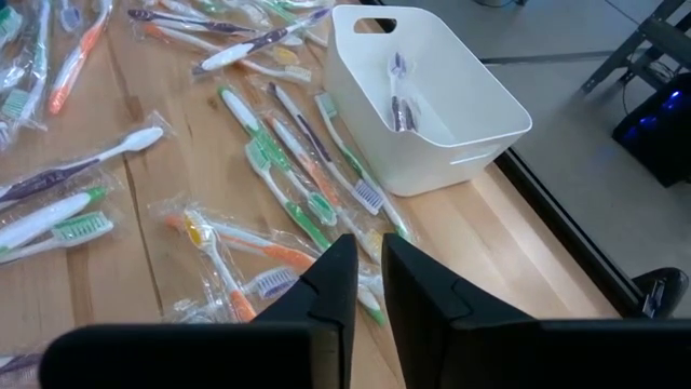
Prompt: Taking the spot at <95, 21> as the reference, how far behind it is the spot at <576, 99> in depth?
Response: Close to 2.025 m.

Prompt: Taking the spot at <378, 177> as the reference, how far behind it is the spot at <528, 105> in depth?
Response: Close to 1.845 m.

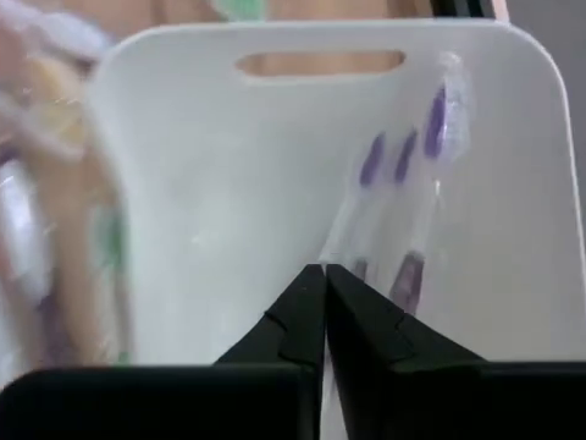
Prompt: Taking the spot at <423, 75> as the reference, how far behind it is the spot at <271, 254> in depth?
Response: Close to 0.045 m.

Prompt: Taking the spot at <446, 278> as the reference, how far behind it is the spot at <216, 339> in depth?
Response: Close to 0.024 m.

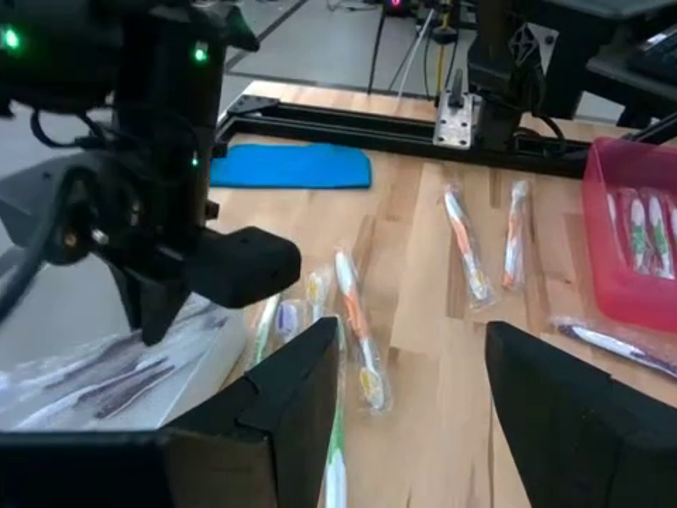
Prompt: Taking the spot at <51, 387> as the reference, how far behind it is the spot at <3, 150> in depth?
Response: Close to 1.885 m.

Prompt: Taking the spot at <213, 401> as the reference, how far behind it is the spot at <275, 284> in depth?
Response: Close to 0.198 m.

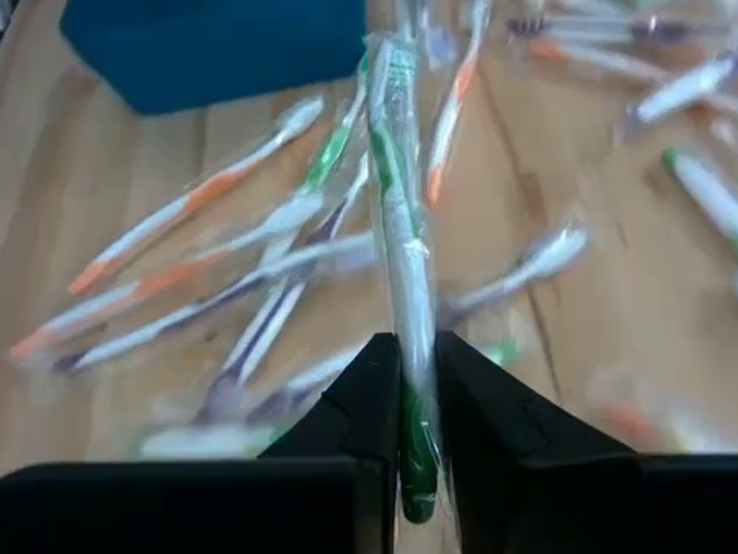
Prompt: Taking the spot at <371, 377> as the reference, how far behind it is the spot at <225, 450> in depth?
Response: Close to 0.140 m.

